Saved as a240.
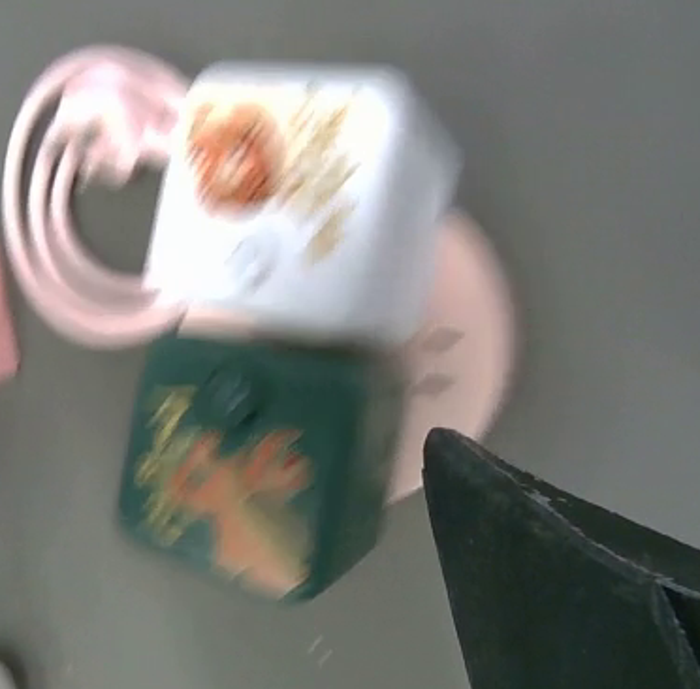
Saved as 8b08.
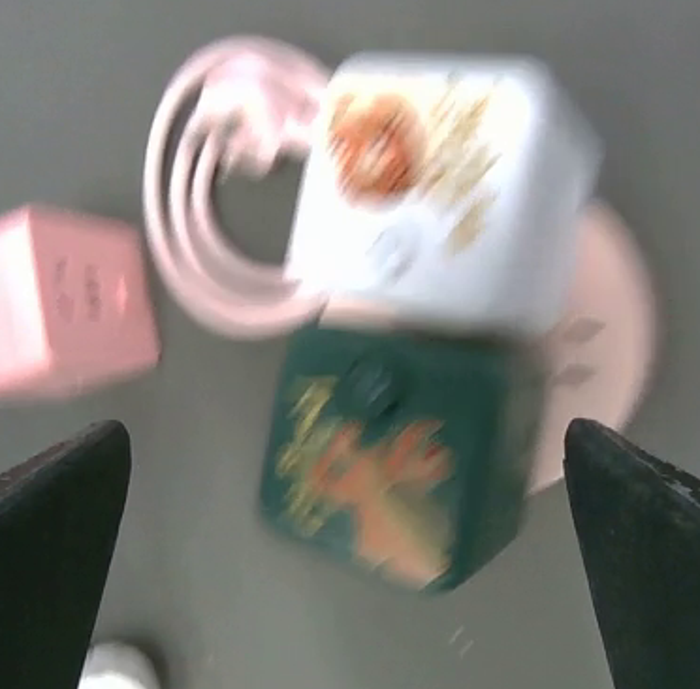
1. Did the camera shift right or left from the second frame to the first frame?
right
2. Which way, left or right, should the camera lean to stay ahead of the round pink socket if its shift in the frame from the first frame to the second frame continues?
right
